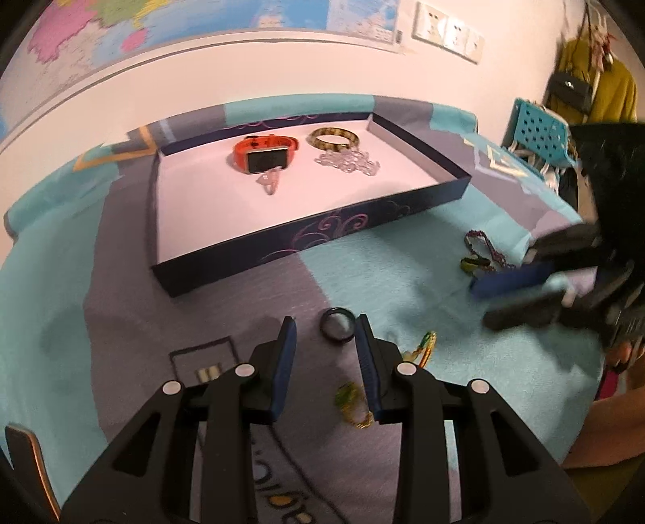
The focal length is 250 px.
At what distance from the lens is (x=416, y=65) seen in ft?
1.16

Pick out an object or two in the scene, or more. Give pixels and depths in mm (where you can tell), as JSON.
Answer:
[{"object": "clear bead string", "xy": [350, 161]}, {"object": "mottled bangle", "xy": [333, 138]}, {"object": "dark ring", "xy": [338, 323]}, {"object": "tray", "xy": [315, 238], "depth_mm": 169}, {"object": "cloth", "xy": [403, 274], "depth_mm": 169}, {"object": "beaded bracelet", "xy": [486, 252]}]

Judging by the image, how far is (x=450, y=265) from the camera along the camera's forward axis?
178 mm

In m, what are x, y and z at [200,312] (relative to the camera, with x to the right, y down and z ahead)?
(-0.074, 0.032, 0.134)

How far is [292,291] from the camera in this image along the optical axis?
5.98 inches

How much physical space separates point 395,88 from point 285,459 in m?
0.54

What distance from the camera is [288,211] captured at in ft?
0.65

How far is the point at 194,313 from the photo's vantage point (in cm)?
13.3

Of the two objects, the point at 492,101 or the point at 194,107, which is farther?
the point at 492,101

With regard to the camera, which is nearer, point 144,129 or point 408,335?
point 408,335

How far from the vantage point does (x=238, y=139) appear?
0.25m

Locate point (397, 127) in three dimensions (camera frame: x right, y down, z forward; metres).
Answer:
(0.099, -0.178, 0.290)

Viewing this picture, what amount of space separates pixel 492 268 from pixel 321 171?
18.7 cm

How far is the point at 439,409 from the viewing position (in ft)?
0.18

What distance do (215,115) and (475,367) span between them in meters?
0.39

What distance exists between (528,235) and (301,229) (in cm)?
26.7

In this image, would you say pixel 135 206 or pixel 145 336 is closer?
pixel 145 336

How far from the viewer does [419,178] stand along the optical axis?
0.26m
